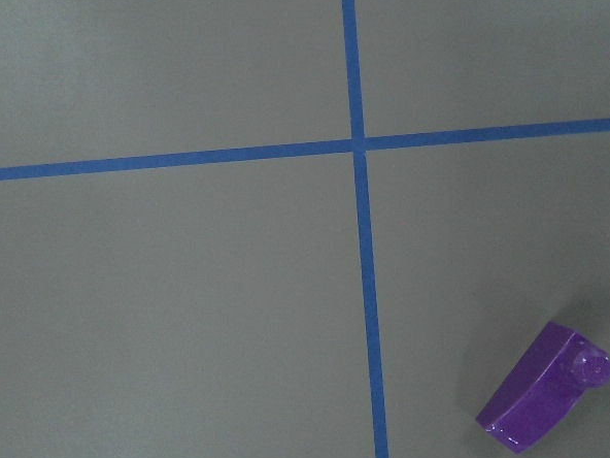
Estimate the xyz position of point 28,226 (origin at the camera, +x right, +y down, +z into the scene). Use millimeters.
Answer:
(-222, -2, 380)

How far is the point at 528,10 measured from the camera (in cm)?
37.2

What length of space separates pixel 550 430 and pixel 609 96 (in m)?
0.26

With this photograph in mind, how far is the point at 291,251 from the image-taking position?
0.37 m

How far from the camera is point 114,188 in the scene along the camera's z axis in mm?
379

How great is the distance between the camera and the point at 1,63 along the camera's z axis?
1.259 ft

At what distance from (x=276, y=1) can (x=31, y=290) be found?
301 millimetres

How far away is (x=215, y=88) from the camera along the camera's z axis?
378 mm

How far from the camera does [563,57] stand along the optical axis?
37.1cm

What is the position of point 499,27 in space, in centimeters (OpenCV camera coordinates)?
(14.9, -15.5, 37.3)

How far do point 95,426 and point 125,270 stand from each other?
12.6 centimetres

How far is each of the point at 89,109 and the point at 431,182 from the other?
276mm

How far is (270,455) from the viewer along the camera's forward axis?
370mm

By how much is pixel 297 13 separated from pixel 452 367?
0.30 m

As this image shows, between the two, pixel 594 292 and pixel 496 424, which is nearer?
pixel 496 424

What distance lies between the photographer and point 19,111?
383 millimetres

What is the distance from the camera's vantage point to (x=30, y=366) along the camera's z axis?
14.87 inches

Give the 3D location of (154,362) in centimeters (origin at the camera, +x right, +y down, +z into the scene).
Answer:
(-11.9, 10.5, 37.5)

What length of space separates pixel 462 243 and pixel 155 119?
0.26 meters

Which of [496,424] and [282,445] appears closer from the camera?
[496,424]

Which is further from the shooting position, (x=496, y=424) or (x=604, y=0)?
(x=604, y=0)
